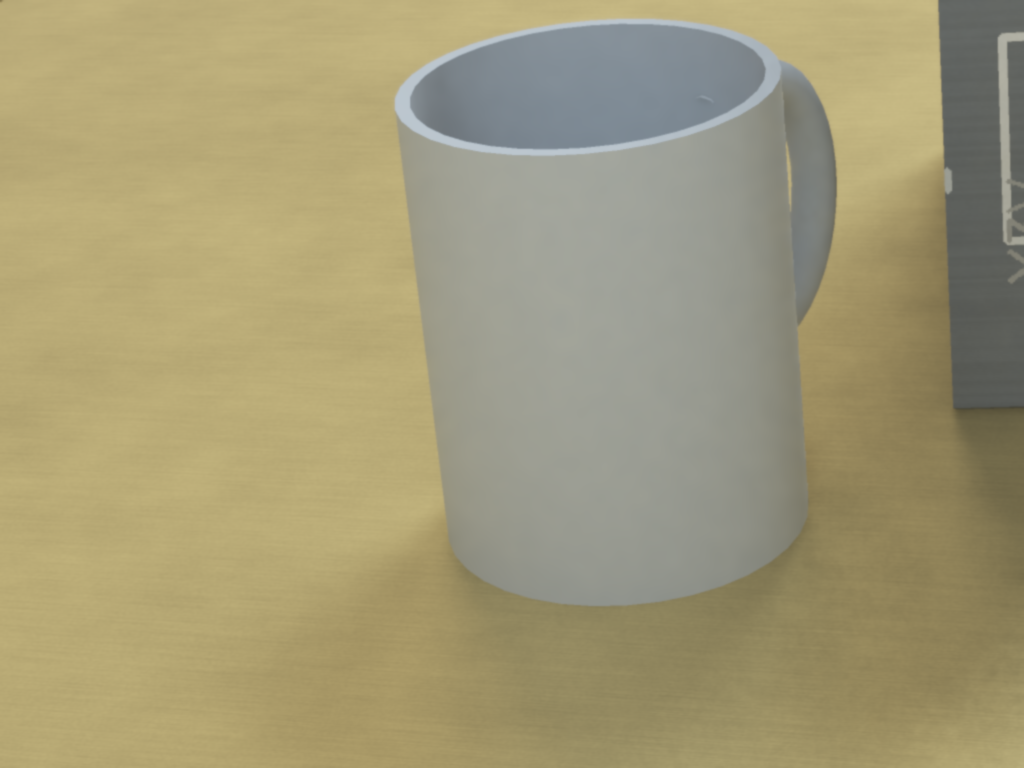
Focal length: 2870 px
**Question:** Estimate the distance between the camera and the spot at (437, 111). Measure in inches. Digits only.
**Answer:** 23

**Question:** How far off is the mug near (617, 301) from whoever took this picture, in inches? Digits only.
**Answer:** 21

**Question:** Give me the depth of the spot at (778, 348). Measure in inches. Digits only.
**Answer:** 22

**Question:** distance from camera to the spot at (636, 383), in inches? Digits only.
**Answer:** 22

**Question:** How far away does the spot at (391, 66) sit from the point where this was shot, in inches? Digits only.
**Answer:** 35

